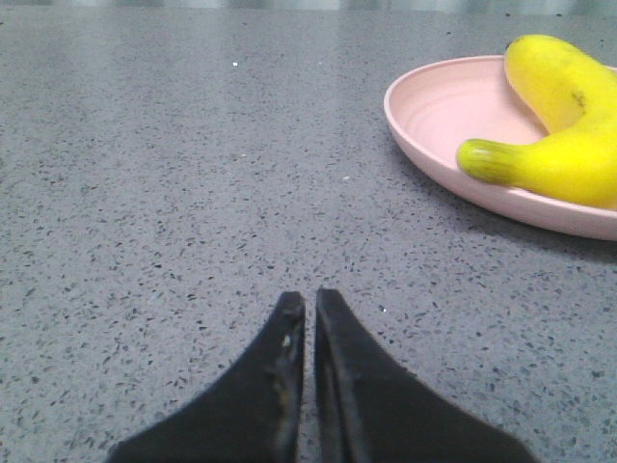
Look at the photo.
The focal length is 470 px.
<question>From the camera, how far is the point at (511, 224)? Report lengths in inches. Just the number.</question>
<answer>8.9</answer>
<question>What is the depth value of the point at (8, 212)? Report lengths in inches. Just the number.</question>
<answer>8.8</answer>
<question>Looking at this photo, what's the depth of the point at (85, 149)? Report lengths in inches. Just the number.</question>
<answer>10.8</answer>
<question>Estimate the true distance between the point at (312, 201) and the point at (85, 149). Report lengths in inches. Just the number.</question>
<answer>5.5</answer>
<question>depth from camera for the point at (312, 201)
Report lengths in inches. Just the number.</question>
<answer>9.4</answer>
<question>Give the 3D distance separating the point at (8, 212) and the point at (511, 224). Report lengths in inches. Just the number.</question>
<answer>9.3</answer>
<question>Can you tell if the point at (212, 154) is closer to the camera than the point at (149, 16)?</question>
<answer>yes</answer>
